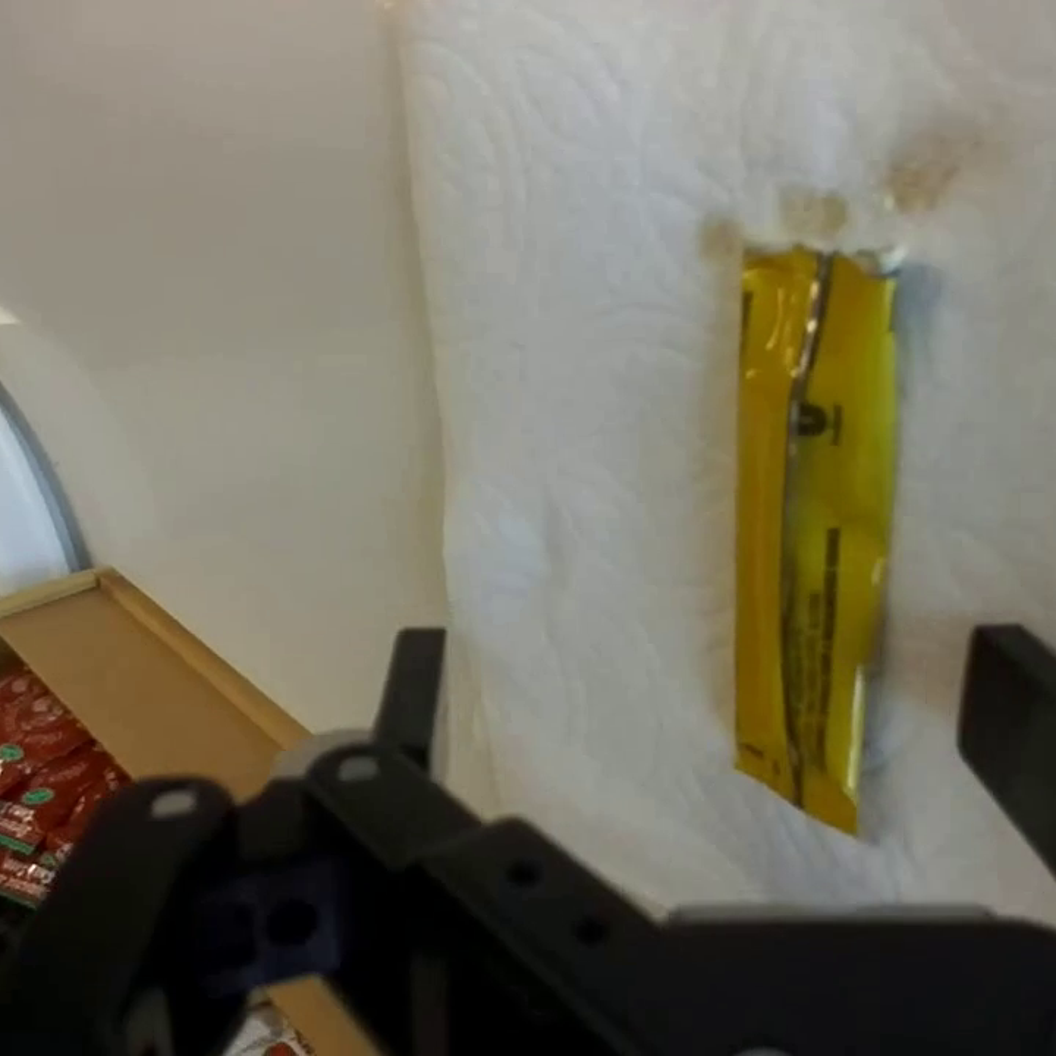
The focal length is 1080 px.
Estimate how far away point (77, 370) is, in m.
0.387
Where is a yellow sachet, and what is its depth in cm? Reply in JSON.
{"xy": [839, 514], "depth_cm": 16.6}
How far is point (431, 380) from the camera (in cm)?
24.0
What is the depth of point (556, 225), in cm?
19.6
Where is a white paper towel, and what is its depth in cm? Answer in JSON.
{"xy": [578, 440], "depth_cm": 20.9}
